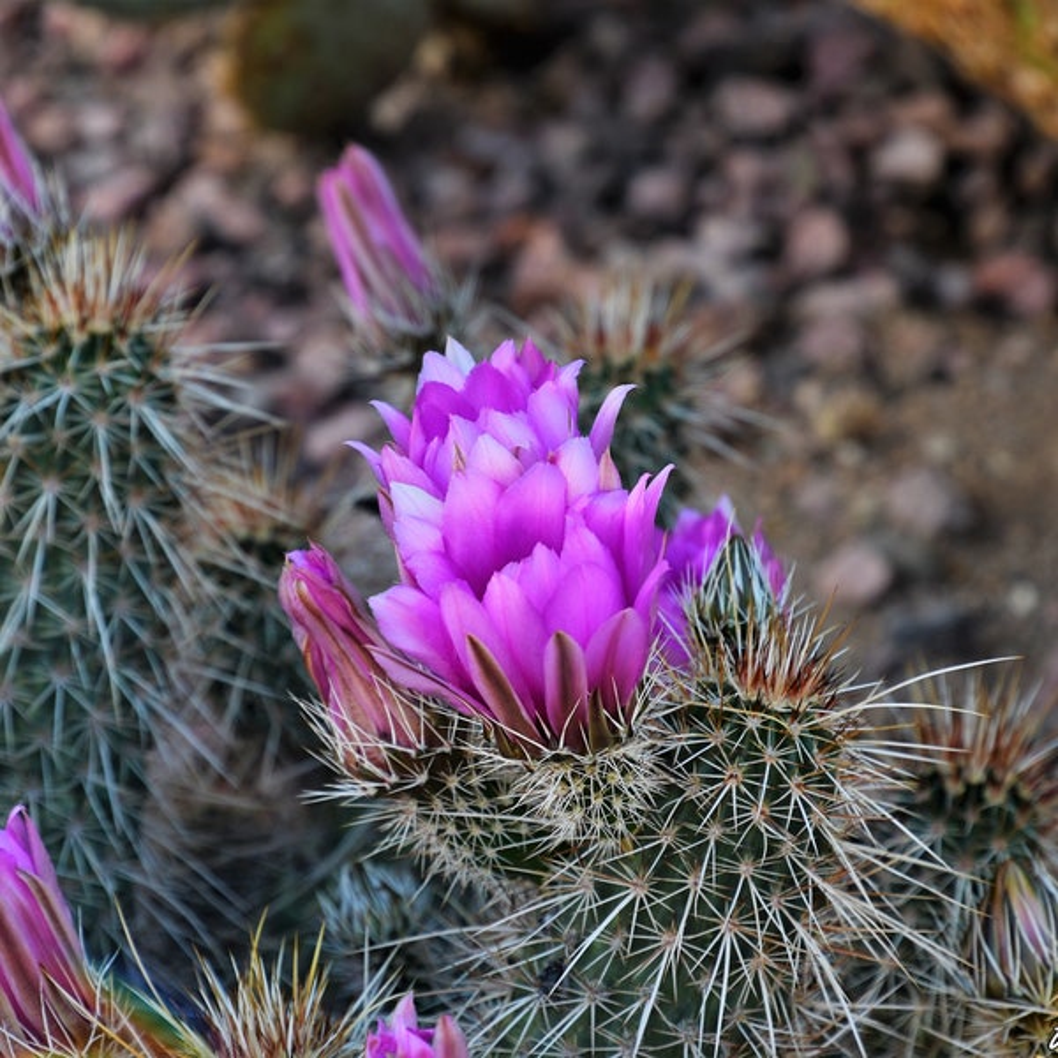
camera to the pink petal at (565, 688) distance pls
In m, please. The pink petal at (565, 688) sits 0.513 meters from the camera.
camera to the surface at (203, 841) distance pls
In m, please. The surface at (203, 841) sits 0.778 meters from the camera.
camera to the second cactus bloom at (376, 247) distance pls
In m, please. The second cactus bloom at (376, 247) sits 0.691 meters from the camera.
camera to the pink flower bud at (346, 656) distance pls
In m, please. The pink flower bud at (346, 656) sits 0.540 meters from the camera.
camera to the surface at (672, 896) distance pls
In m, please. The surface at (672, 896) sits 0.554 meters from the camera.
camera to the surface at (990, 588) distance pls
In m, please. The surface at (990, 588) sits 1.004 meters from the camera.
